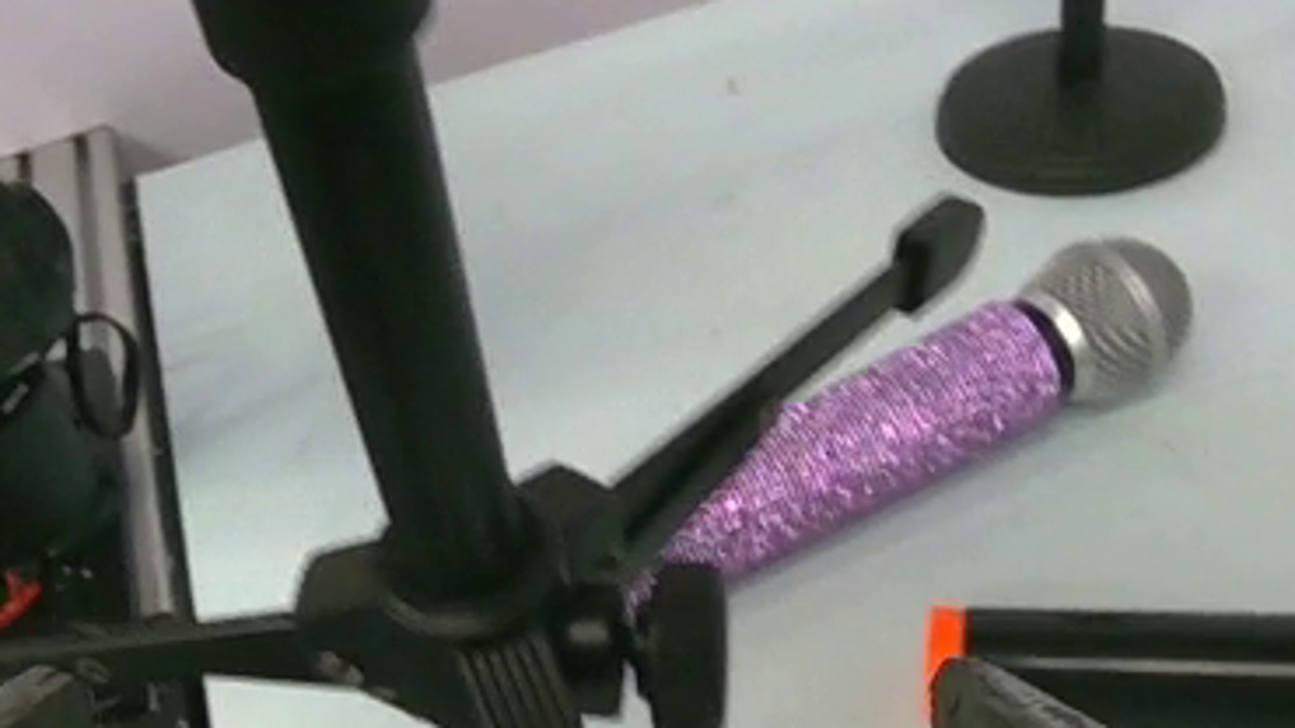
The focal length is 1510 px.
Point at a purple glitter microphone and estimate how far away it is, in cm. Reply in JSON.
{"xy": [929, 411], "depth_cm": 45.3}
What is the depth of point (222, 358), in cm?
60.9
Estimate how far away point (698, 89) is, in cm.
68.7
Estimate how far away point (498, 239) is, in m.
0.631
